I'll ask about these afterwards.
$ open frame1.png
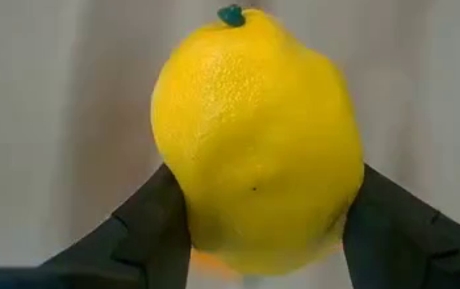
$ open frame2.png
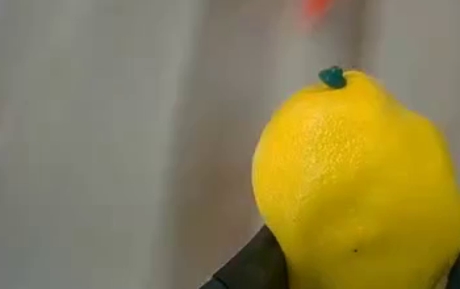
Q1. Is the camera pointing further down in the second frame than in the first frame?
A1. No

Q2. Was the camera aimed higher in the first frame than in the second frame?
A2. No

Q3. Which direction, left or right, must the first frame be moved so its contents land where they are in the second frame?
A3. Right

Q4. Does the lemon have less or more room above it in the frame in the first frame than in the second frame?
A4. Less

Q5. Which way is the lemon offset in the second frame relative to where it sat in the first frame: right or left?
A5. Right

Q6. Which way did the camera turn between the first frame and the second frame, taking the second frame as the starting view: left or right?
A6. Right

